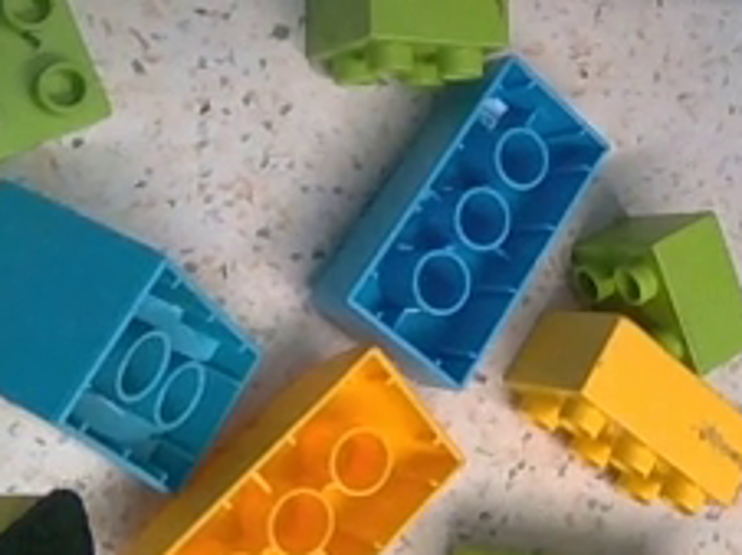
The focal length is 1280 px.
Is the long blue brick at (471, 221) the wrong answer to 'which is more to the left in this image, the long blue brick at (471, 221) or the orange brick at (290, 527)?'
A. yes
B. no
A
Viewed from the camera, which direction does the orange brick at (290, 527) move if it trades places with the long blue brick at (471, 221): left or right?
A. left
B. right
B
After the wrist spins the camera 180 degrees about its viewing axis, where does the yellow brick at (635, 412) appear, right or left?
A. right
B. left
B
